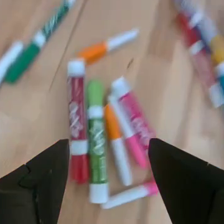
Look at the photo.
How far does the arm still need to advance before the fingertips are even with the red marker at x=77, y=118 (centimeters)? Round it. 9 centimeters
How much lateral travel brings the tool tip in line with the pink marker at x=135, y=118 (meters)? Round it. 0.04 meters to the right
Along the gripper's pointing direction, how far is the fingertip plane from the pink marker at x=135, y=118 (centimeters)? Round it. 11 centimeters
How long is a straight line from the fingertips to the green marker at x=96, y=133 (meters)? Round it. 0.09 meters
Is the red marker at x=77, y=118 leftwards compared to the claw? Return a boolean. true
